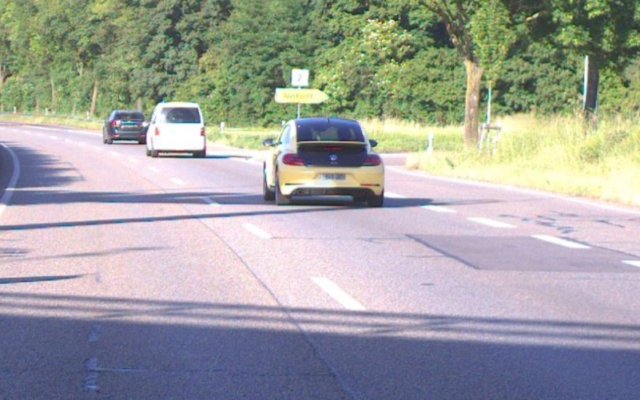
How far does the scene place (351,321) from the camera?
64.8 feet

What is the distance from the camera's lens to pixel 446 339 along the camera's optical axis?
18375 mm

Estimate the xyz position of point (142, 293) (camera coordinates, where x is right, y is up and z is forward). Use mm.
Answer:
(-1435, -752, 22174)

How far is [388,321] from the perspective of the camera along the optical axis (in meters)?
19.8

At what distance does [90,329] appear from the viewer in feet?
60.6

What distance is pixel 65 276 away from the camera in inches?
954

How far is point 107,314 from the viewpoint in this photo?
19.9 metres

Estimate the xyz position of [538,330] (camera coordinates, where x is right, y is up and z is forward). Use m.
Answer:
(1.52, -0.90, 19.22)

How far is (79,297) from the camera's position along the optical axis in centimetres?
2166

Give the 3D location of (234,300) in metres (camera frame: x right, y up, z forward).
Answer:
(-0.67, -0.78, 21.44)

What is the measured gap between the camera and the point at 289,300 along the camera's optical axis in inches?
848

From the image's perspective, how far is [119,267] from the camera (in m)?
25.8
